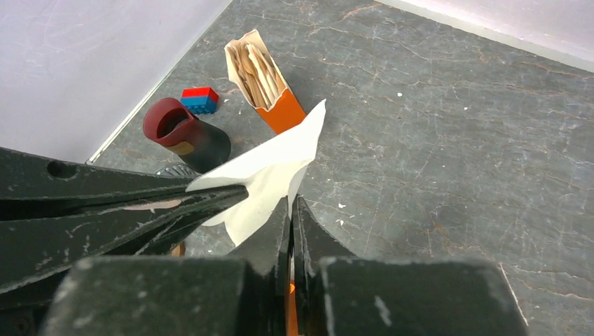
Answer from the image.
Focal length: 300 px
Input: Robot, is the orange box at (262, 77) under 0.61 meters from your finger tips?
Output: yes
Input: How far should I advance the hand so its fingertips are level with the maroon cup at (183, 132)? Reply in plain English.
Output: 0.244 meters ahead.
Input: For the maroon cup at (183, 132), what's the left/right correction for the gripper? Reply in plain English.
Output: Roughly 0.165 meters left.
